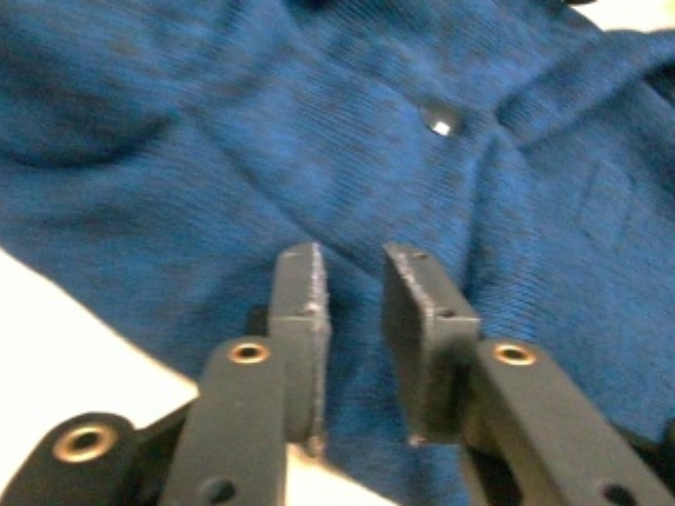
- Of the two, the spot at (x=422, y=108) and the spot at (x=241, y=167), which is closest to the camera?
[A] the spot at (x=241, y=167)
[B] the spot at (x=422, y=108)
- A
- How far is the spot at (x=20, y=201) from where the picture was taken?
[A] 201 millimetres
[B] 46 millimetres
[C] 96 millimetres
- C
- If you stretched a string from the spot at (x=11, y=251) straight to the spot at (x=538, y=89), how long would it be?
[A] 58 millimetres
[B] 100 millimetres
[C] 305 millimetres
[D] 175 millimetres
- D
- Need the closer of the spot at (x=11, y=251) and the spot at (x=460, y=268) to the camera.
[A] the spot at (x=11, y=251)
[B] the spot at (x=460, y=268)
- A
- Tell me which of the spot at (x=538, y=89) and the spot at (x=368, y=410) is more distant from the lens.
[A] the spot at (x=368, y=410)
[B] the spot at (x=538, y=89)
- B
